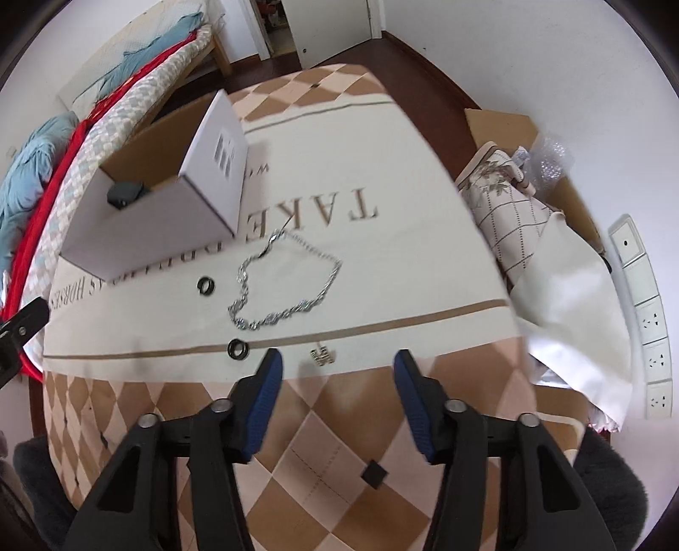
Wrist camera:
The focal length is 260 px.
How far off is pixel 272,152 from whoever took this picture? roughly 0.215 m
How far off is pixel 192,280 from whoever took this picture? roughly 0.179 m
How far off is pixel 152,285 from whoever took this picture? roughly 0.184 m
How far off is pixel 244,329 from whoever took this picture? roughly 0.158 m
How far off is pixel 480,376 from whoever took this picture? roughly 0.127 m
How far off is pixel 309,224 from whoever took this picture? roughly 0.179 m
